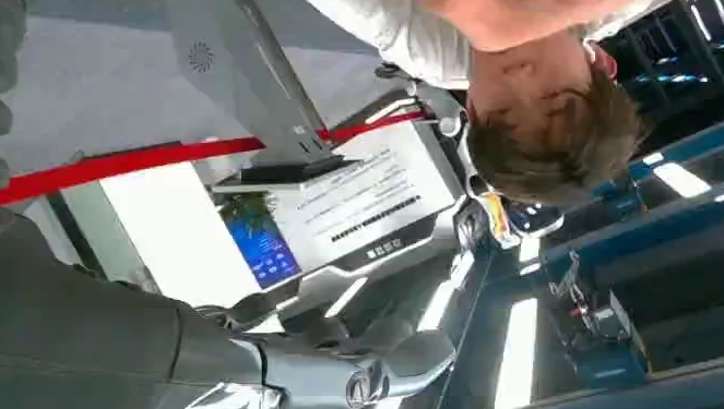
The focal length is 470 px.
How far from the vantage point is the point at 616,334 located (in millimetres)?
2072

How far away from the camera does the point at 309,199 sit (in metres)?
7.03

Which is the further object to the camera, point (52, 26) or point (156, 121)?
point (156, 121)

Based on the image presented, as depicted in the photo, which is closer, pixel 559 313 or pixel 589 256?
pixel 559 313

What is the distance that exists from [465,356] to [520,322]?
447 mm

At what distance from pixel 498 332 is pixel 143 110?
2926mm

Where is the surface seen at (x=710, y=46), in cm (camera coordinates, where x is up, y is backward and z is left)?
(171.3, -534.1, -375.0)

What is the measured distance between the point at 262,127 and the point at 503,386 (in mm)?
2043

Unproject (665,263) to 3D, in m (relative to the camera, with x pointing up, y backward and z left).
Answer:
(-0.408, -3.383, -2.087)

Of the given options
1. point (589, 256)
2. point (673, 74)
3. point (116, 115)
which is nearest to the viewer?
point (116, 115)

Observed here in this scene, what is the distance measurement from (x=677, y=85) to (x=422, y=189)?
3.21m

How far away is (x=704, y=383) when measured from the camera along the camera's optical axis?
1943mm

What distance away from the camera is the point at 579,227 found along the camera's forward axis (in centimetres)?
396.1

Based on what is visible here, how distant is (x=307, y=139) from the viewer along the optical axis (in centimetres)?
149.9

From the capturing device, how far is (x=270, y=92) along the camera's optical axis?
1.50 meters

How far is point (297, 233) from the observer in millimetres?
7174

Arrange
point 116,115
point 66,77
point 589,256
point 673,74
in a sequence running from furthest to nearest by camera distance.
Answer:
point 673,74
point 589,256
point 116,115
point 66,77

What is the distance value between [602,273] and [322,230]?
4209mm

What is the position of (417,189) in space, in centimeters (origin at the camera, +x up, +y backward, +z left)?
(21.4, -672.9, -76.7)

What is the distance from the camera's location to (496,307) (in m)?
3.66

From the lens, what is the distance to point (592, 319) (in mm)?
2127

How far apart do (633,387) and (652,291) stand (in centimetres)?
143.2

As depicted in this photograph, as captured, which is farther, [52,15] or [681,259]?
[681,259]
